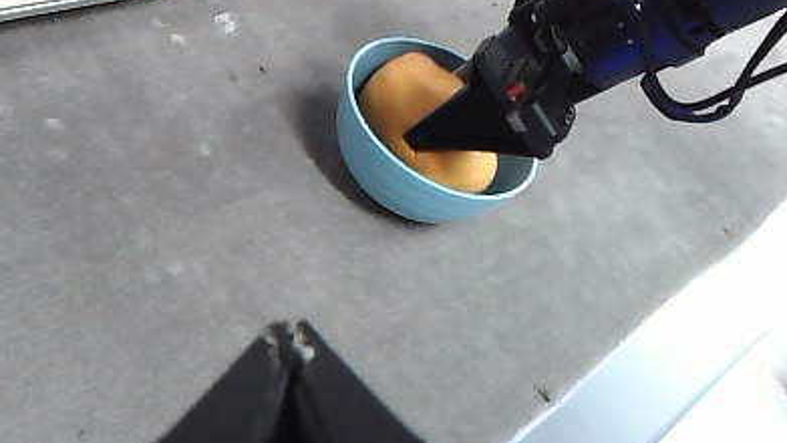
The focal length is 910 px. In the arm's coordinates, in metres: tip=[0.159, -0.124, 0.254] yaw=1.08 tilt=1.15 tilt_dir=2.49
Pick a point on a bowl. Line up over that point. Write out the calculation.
Bowl: pixel (403, 190)
Spot straight below the gripper: below the picture
Gap right in the picture ≈ 0.145 m
Gap up in the picture ≈ 0.268 m
Picture right, in the arm's axes = (cos(yaw), sin(yaw)) = (cos(1.08), sin(1.08)) = (0.471, 0.882)
Picture up, in the arm's axes = (-sin(yaw), cos(yaw)) = (-0.882, 0.471)
Move = gap right × picture right + gap up × picture up = 0.145 × (0.471, 0.882) + 0.268 × (-0.882, 0.471) = (-0.168, 0.254) m
New position = tip + move = (0.159, -0.124) + (-0.168, 0.254) = (-0.009, 0.130) m
Distance to move = √((-0.168)² + 0.254²) = 0.305 m
Lined up to begin with (within 0.02 m)? 0.305 ≥ 0.02, so no
